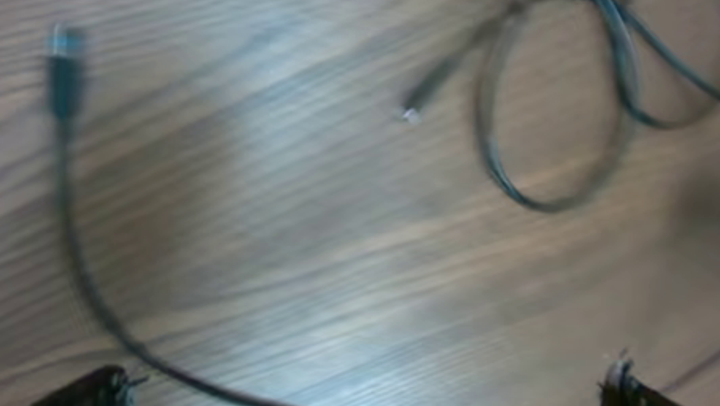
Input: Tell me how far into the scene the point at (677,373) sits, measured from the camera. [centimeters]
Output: ~36.9 cm
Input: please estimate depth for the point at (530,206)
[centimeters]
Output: ~31.4 cm
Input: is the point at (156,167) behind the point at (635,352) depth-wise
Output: no
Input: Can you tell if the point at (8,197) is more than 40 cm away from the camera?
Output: no
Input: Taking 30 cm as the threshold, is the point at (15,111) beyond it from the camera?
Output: no
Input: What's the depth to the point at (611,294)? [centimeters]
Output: ~34.1 cm
